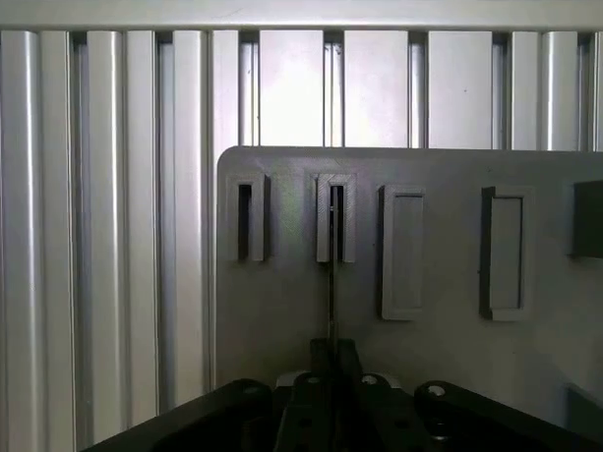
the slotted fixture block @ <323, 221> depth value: 15.5 centimetres
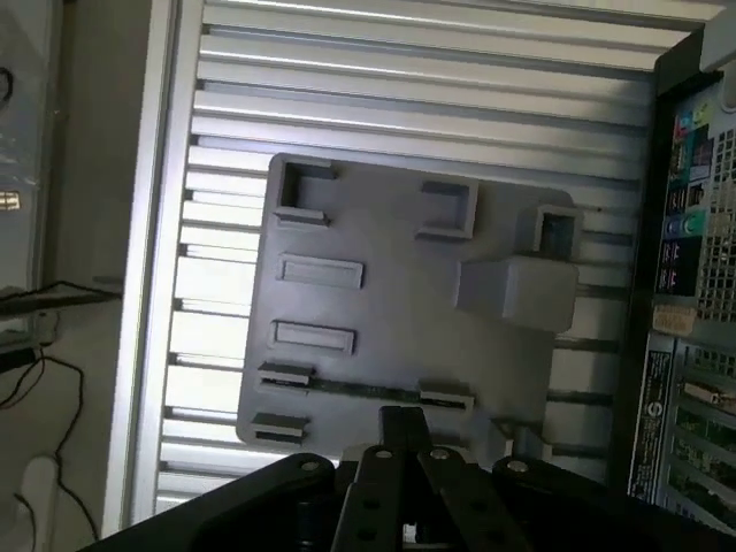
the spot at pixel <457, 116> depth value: 32.7 centimetres
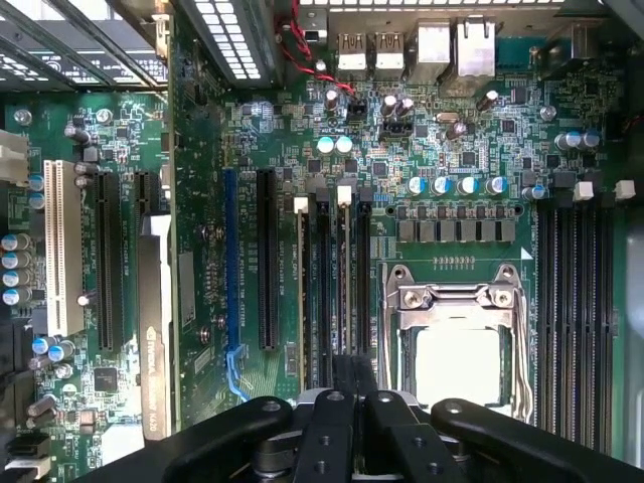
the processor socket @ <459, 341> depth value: 20.0 centimetres
